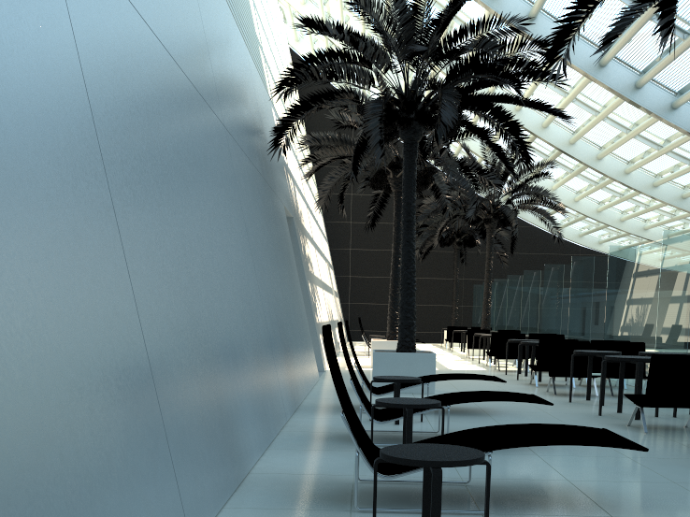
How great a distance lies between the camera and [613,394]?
1328 centimetres

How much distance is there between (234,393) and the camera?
20.4 feet

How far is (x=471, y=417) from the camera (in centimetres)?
983

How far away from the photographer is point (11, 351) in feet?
8.48

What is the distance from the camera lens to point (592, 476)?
20.3 feet

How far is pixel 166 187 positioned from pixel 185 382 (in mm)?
1420

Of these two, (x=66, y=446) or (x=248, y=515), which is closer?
(x=66, y=446)

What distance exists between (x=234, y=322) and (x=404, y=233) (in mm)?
6905

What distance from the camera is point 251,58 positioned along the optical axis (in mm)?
15309

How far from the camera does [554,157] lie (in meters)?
27.7

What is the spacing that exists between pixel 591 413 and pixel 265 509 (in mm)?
6741

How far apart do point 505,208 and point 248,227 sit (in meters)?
17.3

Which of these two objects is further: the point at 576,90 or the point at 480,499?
the point at 576,90

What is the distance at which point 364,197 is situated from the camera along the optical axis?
126 feet

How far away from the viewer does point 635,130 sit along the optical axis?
22.0 metres

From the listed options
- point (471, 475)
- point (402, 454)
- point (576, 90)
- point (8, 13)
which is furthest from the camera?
point (576, 90)

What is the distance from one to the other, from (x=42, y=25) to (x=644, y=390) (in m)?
12.9

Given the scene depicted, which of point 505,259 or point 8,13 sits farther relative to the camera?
point 505,259

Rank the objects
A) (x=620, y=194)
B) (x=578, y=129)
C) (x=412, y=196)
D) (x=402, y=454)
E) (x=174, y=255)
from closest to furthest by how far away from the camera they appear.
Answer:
(x=402, y=454)
(x=174, y=255)
(x=412, y=196)
(x=578, y=129)
(x=620, y=194)

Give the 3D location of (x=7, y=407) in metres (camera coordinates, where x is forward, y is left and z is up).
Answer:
(2.45, 1.02, -0.45)

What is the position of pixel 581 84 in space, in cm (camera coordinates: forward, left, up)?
(2118, -585, 422)

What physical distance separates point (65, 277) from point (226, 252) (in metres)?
4.18

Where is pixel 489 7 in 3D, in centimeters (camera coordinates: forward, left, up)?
(1975, -328, 555)
